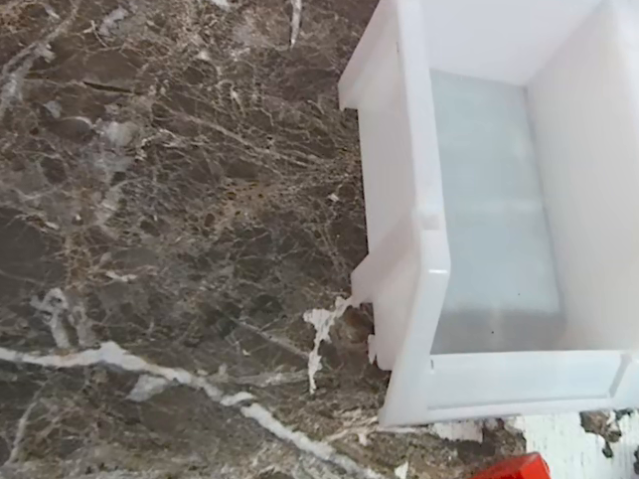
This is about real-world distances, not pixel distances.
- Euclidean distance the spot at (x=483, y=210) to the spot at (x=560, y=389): 9.7 cm
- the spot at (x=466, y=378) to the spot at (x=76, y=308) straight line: 14.3 cm
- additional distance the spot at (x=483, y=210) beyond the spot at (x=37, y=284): 5.9 cm
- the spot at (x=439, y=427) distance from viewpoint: 28.1 cm
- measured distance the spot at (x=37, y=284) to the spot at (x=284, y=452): 10.5 cm
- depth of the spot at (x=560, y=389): 26.0 cm
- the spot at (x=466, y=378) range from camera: 24.2 cm
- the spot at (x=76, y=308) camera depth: 26.3 cm
